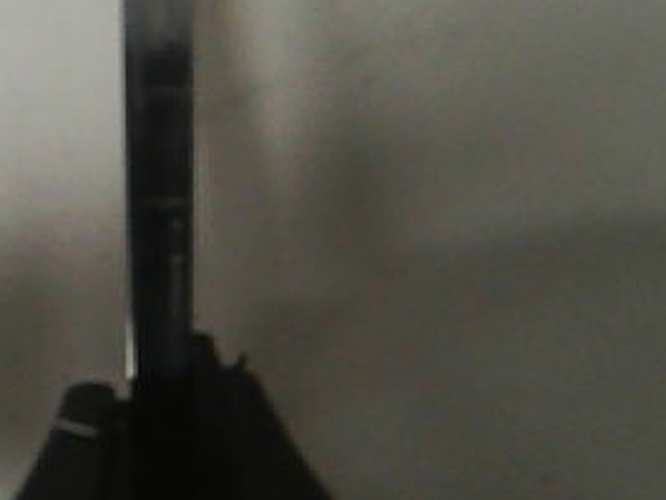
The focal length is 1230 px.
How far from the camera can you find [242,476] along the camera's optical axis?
9.5cm

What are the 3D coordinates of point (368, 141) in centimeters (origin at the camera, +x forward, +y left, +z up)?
(13.3, -0.4, 1.1)

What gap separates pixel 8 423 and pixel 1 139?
32 millimetres

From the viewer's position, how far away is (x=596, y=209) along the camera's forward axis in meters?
0.135

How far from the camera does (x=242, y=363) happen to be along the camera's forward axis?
0.137 metres

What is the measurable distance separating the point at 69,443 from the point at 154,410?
1.1cm

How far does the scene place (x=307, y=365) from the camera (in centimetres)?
13.7

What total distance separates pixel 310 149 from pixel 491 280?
24 millimetres

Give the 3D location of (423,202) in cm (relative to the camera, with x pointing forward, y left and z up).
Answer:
(13.4, -0.9, 0.5)

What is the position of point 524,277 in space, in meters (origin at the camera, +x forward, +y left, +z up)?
(0.136, -0.020, -0.003)

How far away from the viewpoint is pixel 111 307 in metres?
0.135

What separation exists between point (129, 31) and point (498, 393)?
0.055 meters

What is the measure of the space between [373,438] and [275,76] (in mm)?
41

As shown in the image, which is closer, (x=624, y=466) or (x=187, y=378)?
(x=187, y=378)

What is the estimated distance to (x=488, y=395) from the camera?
5.47 inches

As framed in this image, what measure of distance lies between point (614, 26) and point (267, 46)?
35 millimetres

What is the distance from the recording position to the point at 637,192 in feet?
0.444

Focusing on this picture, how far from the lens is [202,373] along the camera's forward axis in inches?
5.13

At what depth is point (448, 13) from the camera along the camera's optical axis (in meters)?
0.131
